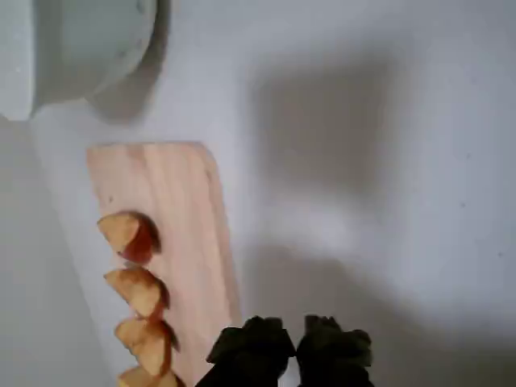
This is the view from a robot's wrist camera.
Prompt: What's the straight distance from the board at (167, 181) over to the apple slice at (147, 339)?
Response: That's roughly 0.093 m.

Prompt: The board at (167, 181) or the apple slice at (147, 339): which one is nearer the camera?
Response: The board sits closer.

